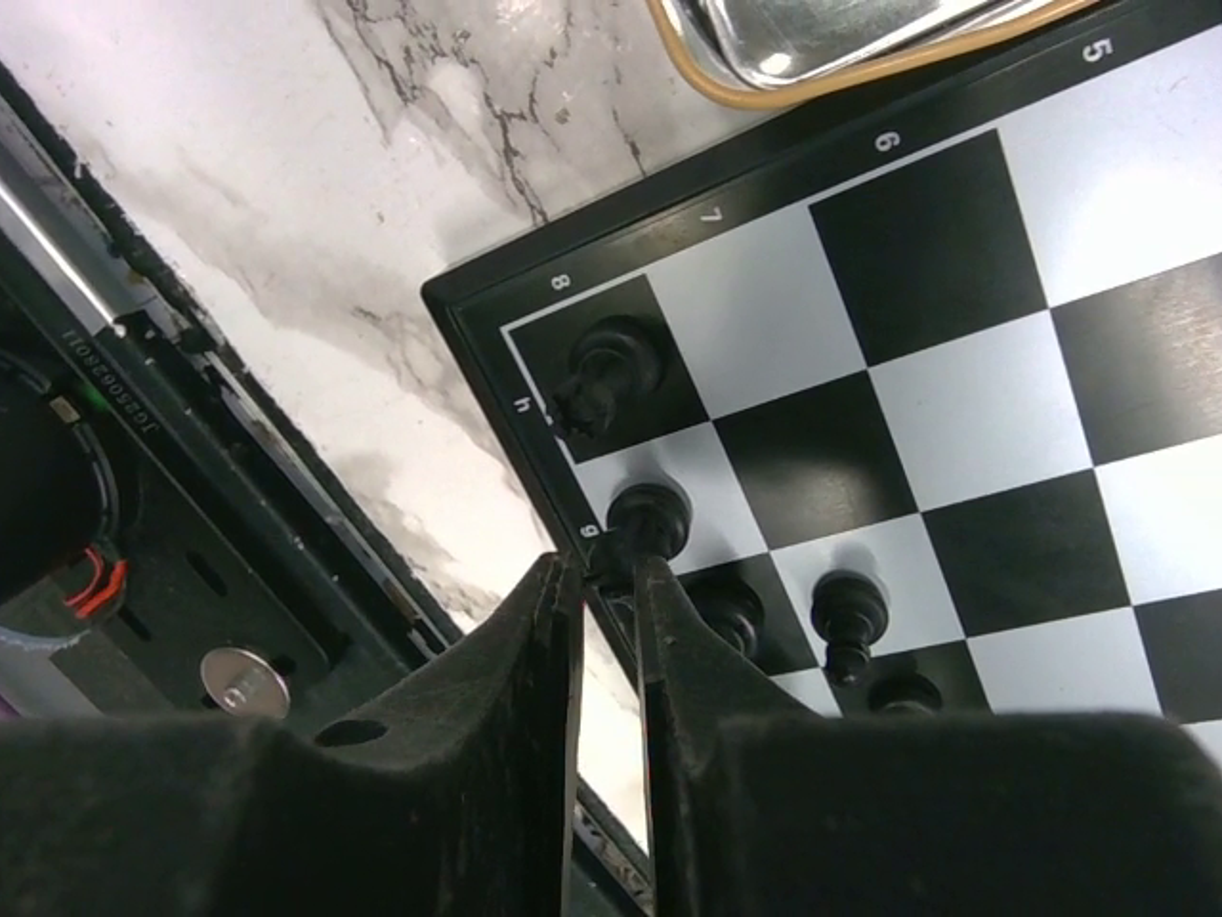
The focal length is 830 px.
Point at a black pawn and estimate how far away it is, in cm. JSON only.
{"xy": [848, 602], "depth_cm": 17.0}
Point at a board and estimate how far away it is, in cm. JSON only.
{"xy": [1039, 310], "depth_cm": 14.0}
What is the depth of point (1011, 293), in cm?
14.0
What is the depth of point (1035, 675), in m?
0.171
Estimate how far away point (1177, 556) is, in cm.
15.3
